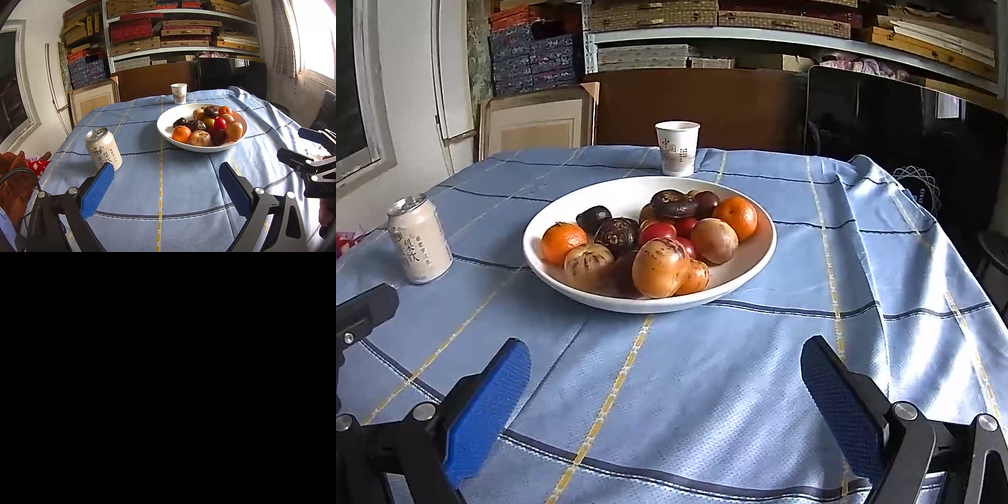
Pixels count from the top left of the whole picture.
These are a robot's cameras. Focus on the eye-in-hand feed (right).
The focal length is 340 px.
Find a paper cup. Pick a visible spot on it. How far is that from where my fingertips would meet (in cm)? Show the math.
Where the fingertips would meet: pixel (670, 338), depth ≈ 12.9 cm
Paper cup: pixel (677, 148), depth ≈ 53.3 cm
Forward = object depth - fingertip depth = 53.3 - 12.9 = 40.4 cm
Right of the fingertips ≈ 1.5 cm
Down from the fingertips ≈ -19.1 cm
Distance = √(forward² + right² + down²) = √(40.4² + 1.5² + (-19.1)²) = 44.7 cm
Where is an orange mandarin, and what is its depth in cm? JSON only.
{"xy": [562, 241], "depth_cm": 30.8}
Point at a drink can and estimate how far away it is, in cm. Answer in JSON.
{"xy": [418, 238], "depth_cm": 29.1}
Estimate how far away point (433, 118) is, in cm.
122.6
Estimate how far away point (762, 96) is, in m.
1.201
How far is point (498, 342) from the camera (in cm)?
24.9
